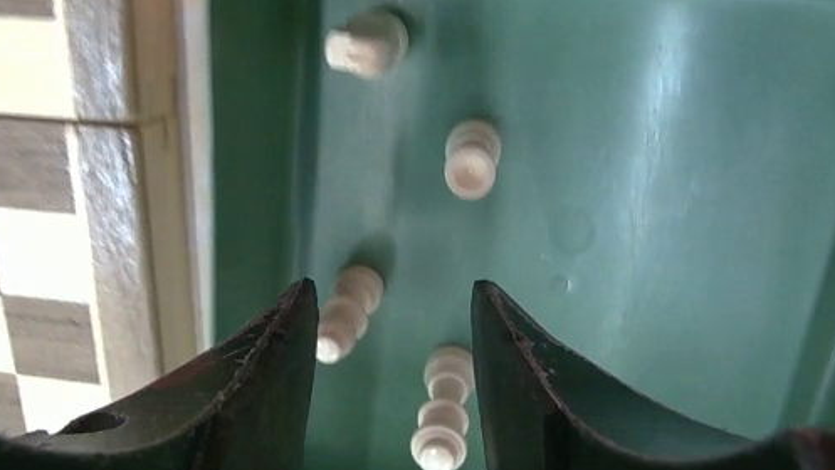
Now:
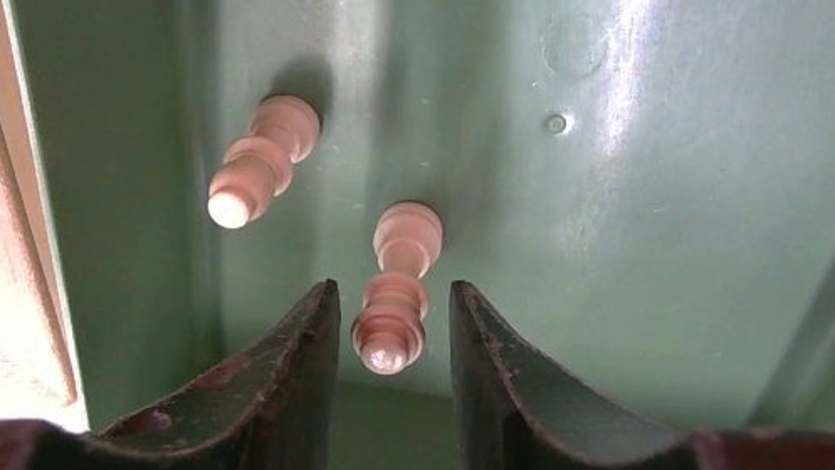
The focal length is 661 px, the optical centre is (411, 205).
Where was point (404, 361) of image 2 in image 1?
[452, 465]
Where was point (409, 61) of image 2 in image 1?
[450, 241]
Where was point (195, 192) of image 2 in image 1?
hidden
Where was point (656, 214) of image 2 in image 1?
[644, 354]
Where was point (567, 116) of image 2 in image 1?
[567, 279]
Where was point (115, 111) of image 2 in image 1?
[248, 281]
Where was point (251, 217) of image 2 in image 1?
[340, 356]
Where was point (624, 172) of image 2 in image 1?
[615, 321]
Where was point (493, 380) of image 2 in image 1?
on the gripper
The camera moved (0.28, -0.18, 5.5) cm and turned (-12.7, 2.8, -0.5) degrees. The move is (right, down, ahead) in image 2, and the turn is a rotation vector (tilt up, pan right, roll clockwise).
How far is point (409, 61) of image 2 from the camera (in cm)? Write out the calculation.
In image 1: (450, 241)
Lens distortion: small
Corrected for the turn = (450, 241) rotated by (12.7, -2.8, 0.5) degrees = (418, 94)
Parallax in y = 94 - 61 = 33 px
Pixels from centre = 94 - 205 = -111 px
Depth = (focal length × move down - pixels from centre × move ahead) / parallax = (661 × (-0.18) - (-111) × 5.5) / 33 = (-118.98 - (-610.5)) / 33 = 491.52 / 33 = 14.9 cm
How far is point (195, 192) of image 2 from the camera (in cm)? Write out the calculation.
In image 1: hidden, so can't triangulate
Depth by eye ≈ 17.1 cm
